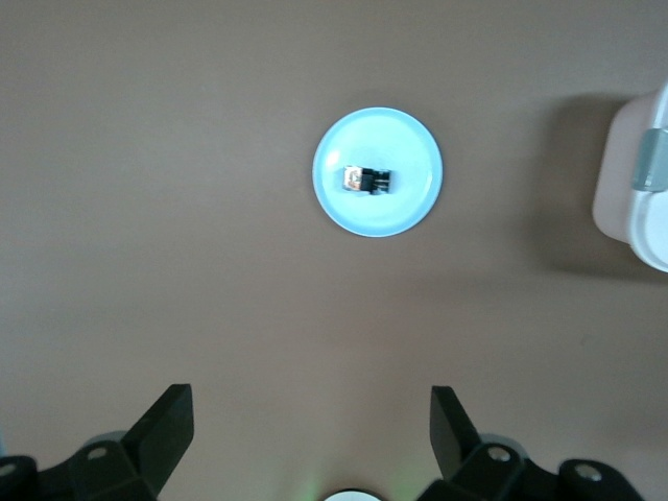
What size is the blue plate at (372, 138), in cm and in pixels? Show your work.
True span ≈ 18.7 cm
Opposite edges: (313, 172), (442, 172)
Span in the image = 442 − 313 = 129 px
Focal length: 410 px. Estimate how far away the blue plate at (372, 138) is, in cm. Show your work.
Distance = focal length × true span / span in the image = 410 × 18.7 / 129 = 59.4 cm
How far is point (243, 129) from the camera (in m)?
0.613
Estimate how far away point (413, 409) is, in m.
0.675
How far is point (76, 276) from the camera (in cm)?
68.4
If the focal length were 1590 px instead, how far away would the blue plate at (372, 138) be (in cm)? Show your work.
Distance = focal length × true span / span in the image = 1590 × 18.7 / 129 = 230.5 cm
